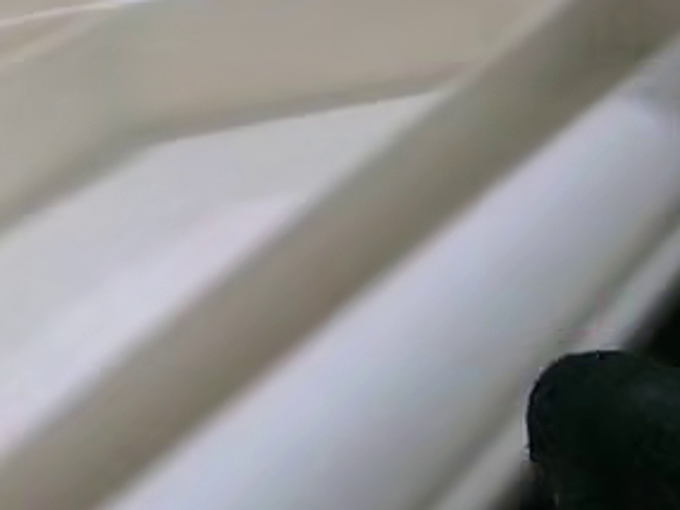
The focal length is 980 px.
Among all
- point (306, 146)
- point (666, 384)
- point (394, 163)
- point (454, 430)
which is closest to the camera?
point (666, 384)

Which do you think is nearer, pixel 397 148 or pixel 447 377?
pixel 447 377

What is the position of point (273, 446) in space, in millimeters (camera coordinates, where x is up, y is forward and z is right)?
(-27, 134, -9)

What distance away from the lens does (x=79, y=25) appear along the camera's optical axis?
0.208m

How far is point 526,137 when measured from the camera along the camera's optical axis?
8.00 inches

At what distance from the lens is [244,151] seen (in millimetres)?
217

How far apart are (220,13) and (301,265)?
79 millimetres

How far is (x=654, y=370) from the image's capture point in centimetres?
9.2

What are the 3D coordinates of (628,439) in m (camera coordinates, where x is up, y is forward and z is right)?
(-0.016, 0.088, 0.025)

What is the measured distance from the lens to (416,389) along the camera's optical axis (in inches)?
5.79

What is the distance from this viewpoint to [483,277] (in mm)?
166

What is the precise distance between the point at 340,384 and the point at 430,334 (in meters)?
0.019

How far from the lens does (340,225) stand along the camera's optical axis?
17.1 cm

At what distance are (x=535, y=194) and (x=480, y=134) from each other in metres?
0.019

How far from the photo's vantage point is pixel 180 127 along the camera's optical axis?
220 millimetres

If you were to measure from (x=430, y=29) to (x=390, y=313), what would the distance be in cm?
9.8

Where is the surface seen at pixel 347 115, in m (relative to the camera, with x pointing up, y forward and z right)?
(0.031, 0.226, 0.001)

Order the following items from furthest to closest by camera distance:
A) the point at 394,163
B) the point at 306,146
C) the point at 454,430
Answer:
the point at 306,146 > the point at 394,163 > the point at 454,430

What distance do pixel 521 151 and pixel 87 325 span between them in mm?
91

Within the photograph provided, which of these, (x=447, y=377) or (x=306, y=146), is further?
(x=306, y=146)

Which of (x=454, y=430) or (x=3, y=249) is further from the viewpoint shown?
(x=3, y=249)

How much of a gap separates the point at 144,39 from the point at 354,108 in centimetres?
5.0

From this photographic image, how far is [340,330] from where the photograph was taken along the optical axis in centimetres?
15.4
